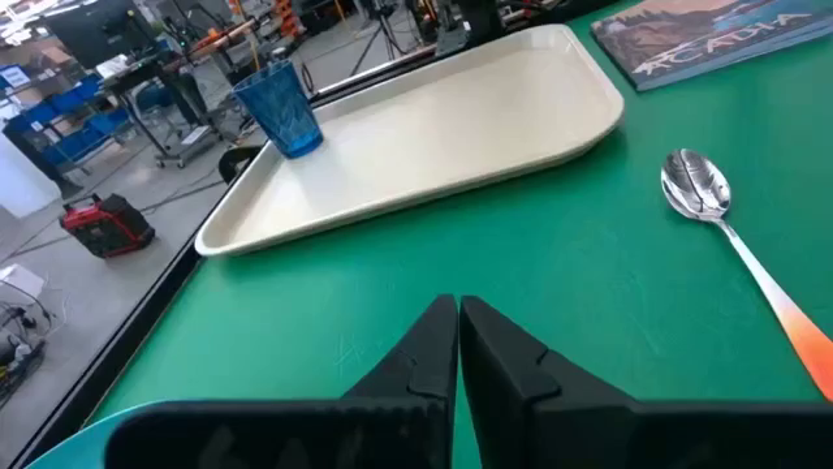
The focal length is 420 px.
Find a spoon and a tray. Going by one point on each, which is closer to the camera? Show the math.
Spoon: pixel (695, 186), depth ~ 25.6 cm
Tray: pixel (496, 112), depth ~ 46.5 cm
Compare the depths: 25.6 < 46.5
Closer to the camera: spoon
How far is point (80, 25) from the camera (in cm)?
389.7
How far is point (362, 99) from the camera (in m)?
0.660
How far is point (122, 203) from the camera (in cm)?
312.3
